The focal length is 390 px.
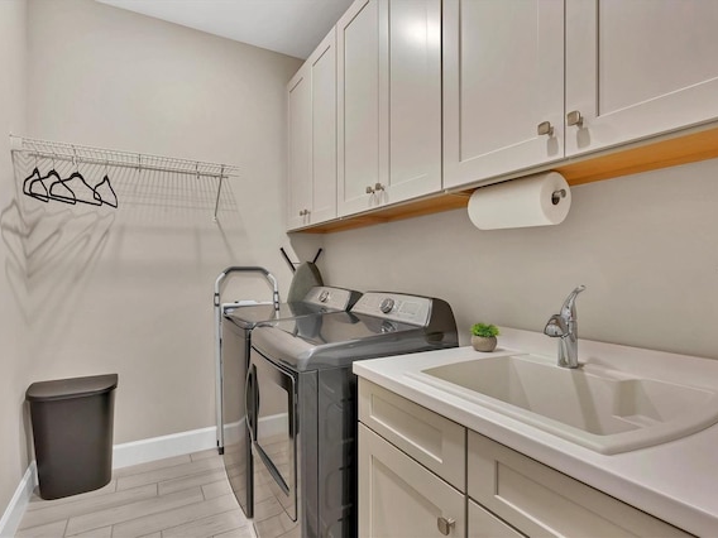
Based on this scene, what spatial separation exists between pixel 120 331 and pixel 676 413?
105 inches

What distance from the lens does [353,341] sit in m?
1.37

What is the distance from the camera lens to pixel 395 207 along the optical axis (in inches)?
67.8

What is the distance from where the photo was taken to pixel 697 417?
75 centimetres

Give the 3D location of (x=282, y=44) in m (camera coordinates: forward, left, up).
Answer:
(2.77, 0.55, 1.61)

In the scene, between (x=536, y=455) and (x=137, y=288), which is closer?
(x=536, y=455)

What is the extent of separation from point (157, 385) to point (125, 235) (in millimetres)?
979

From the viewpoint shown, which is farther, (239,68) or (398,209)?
(239,68)

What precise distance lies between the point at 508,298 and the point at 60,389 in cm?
231

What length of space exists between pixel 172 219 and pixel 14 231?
0.80 meters

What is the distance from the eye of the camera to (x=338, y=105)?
205cm

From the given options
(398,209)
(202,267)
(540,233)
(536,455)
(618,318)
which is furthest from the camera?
(202,267)

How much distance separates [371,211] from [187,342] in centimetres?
162

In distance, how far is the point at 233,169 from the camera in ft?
8.55

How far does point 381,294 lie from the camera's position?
192 cm

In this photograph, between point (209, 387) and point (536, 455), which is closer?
point (536, 455)

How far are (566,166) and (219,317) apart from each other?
221 cm

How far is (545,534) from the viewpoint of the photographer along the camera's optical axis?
68 cm

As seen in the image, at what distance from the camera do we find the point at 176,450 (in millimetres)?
2516

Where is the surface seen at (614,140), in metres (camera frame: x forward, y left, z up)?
(0.88, -0.58, 0.29)

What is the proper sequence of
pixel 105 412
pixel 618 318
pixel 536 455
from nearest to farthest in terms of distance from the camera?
1. pixel 536 455
2. pixel 618 318
3. pixel 105 412

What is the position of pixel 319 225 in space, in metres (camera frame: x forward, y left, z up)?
(2.42, 0.25, 0.27)

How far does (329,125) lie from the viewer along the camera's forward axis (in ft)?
7.07
